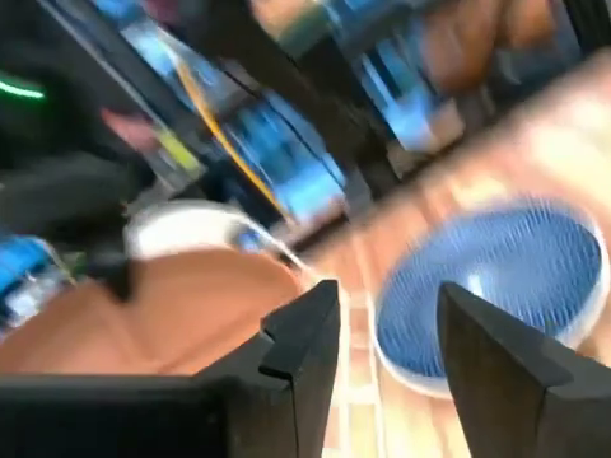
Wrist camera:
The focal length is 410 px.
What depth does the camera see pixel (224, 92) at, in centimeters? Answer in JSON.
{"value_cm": 101.4}
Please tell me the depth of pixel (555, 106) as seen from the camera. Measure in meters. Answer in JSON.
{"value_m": 0.570}
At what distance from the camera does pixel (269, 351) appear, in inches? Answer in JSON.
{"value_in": 2.7}
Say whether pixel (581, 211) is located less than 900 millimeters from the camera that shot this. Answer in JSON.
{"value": true}
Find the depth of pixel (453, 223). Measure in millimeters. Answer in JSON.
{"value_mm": 478}
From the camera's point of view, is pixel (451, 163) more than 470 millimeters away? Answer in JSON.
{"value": true}
